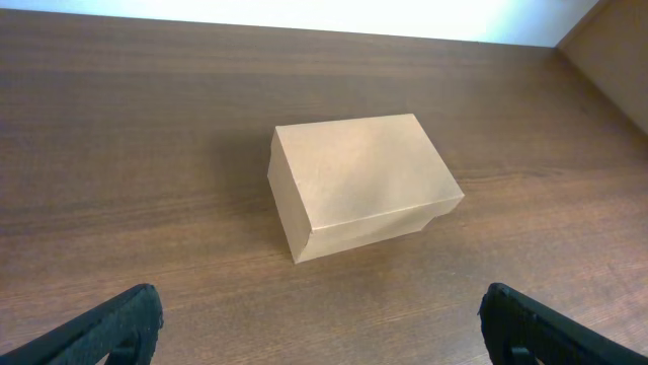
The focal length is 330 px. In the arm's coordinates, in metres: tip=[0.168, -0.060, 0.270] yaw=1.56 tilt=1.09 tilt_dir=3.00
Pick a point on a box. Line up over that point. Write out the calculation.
Box: at (362, 184)
Going straight down, the gripper lands: below the picture
Gap right in the picture ≈ 0.088 m
Gap up in the picture ≈ 0.182 m
Picture right, in the arm's axes = (cos(yaw), sin(yaw)) = (cos(1.56), sin(1.56)) = (0.011, 1.000)
Picture up, in the arm's axes = (-sin(yaw), cos(yaw)) = (-1.000, 0.011)
Move = gap right · picture right + gap up · picture up = 0.088 · (0.011, 1.000) + 0.182 · (-1.000, 0.011) = (-0.181, 0.090) m
Target = tip + move = (0.168, -0.060) + (-0.181, 0.090) = (-0.013, 0.030) m
Length of the move = √((-0.181)² + 0.090²) = 0.202 m
Lined up to begin with (within 0.02 m)? 0.202 ≥ 0.02, so no
